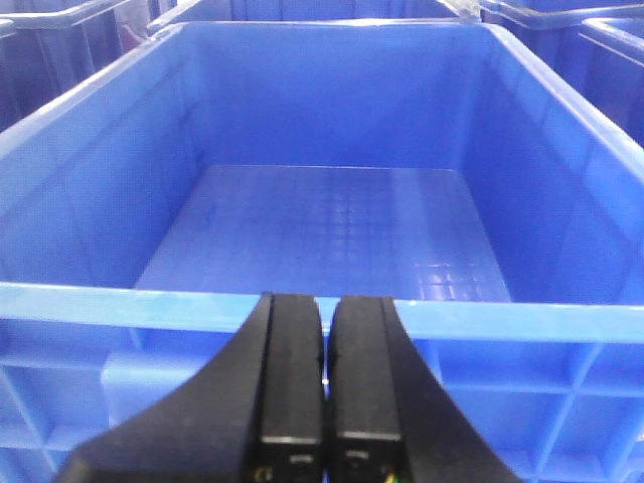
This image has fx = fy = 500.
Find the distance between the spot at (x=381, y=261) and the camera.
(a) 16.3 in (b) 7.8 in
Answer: (a) 16.3 in
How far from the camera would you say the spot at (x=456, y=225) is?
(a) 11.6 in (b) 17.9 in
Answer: (b) 17.9 in
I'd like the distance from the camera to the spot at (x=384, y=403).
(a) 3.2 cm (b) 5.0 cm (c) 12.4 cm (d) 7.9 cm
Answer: (d) 7.9 cm
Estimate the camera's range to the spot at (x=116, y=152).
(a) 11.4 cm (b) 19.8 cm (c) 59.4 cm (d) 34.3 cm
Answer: (d) 34.3 cm
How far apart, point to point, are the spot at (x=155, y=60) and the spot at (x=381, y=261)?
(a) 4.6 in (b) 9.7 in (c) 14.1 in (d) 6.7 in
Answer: (b) 9.7 in
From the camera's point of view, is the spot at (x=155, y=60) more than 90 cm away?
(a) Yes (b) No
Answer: (b) No
